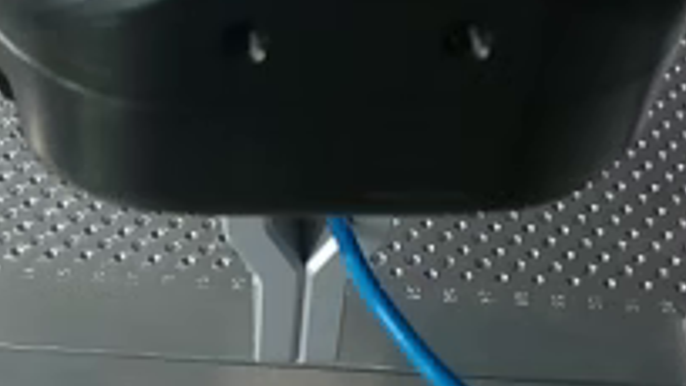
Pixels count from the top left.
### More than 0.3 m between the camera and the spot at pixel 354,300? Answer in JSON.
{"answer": true}

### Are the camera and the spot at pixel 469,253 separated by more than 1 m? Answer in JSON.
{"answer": false}

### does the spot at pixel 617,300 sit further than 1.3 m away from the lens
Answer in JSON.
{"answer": false}

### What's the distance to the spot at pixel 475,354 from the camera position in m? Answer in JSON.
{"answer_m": 0.555}

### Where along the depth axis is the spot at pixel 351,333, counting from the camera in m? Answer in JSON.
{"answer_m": 0.555}

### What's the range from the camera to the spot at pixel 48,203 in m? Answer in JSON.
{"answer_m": 0.603}

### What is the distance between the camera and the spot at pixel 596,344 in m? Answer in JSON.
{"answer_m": 0.569}

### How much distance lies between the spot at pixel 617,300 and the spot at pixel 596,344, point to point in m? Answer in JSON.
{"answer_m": 0.036}

